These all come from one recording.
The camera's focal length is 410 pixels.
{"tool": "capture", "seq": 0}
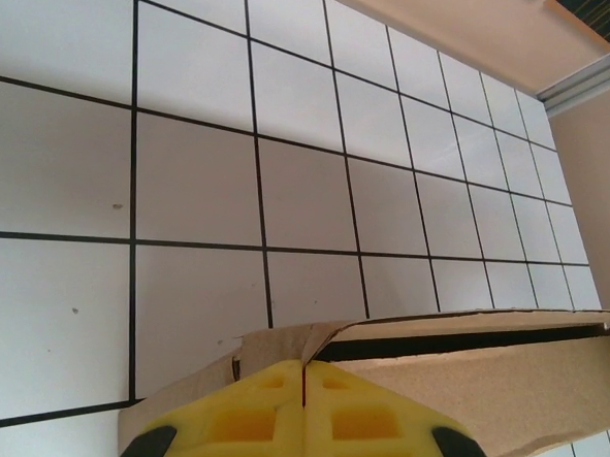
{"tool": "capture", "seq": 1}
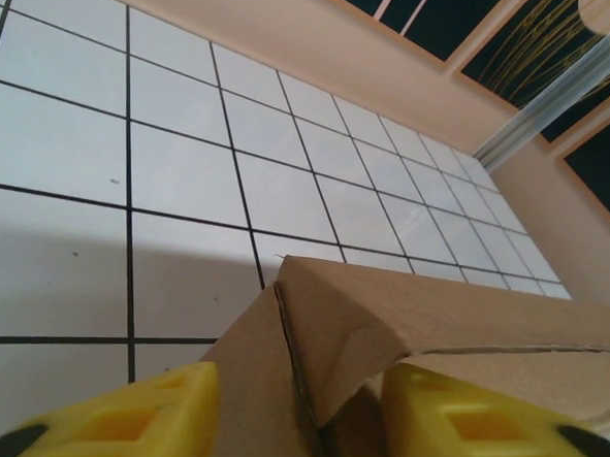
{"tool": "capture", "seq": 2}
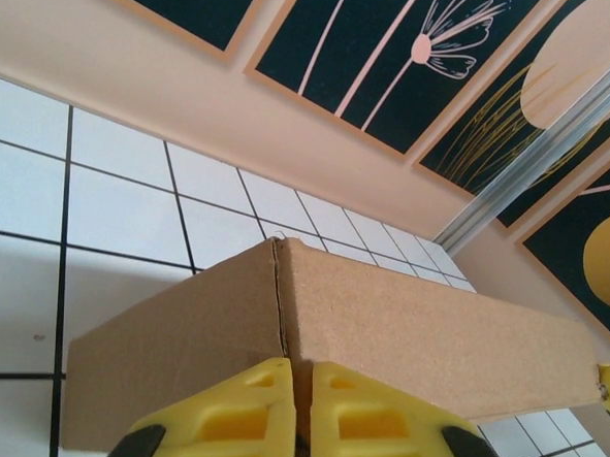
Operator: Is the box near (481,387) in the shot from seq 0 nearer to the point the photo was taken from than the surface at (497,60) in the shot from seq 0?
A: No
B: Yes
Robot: B: Yes
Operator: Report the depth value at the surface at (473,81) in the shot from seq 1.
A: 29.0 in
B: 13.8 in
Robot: A: 29.0 in
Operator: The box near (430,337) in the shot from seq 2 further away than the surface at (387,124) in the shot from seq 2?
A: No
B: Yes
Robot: A: No
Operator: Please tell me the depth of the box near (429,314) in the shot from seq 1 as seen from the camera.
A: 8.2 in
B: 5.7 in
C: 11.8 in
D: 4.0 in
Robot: D: 4.0 in
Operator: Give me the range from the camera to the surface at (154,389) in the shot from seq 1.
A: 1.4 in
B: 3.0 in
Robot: B: 3.0 in
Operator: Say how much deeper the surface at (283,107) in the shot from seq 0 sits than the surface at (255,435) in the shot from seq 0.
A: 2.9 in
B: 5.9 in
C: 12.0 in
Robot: C: 12.0 in
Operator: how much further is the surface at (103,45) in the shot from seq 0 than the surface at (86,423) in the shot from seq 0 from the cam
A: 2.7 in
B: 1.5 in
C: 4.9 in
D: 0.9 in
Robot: A: 2.7 in
